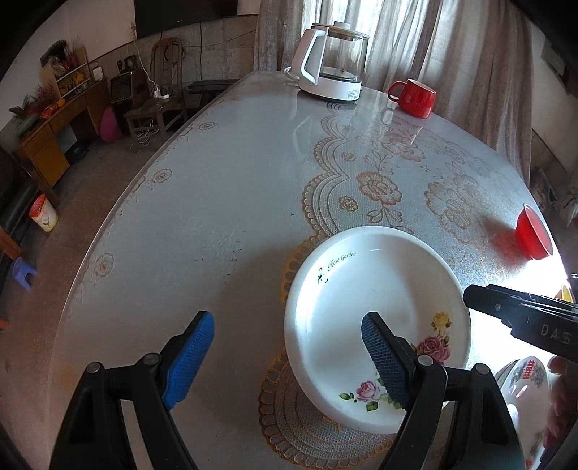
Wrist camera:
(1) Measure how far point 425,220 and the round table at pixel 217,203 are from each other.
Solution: 22.6 centimetres
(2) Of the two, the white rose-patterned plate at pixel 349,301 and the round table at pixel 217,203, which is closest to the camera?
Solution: The white rose-patterned plate
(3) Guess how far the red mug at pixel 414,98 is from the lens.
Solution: 36.5 centimetres
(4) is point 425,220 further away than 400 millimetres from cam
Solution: Nope
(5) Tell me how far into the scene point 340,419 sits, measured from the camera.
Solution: 9.6 centimetres
